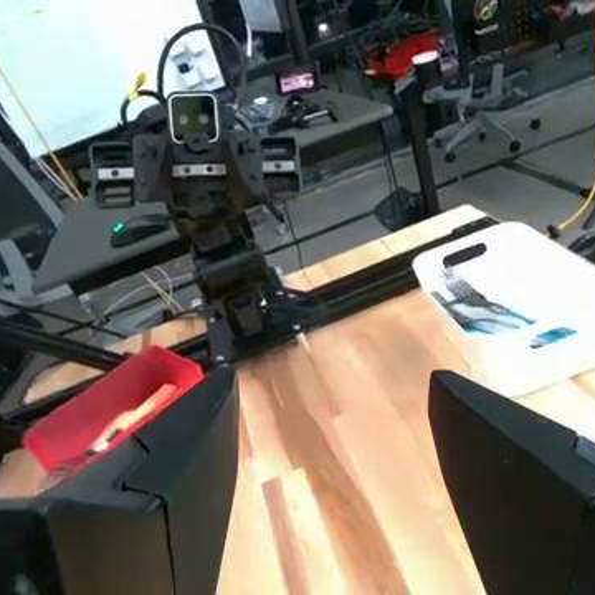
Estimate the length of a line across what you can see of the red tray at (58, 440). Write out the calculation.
Physical size ~ 18.8 cm
Edge pixels: (38, 460), (183, 359)
Apparent size = sqrt((183 - 38)**2 + (460 - 359)**2) = 177 px
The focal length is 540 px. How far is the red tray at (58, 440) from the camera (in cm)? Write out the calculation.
Depth = focal length * physical size / apparent size = 540 * 18.8 / 177 = 57.4 cm
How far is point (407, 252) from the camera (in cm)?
80.3
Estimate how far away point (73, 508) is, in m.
0.039
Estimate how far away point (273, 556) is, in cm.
44.7
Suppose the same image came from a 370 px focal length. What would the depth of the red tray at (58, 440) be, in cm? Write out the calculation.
Depth = focal length * physical size / apparent size = 370 * 18.8 / 177 = 39.3 cm
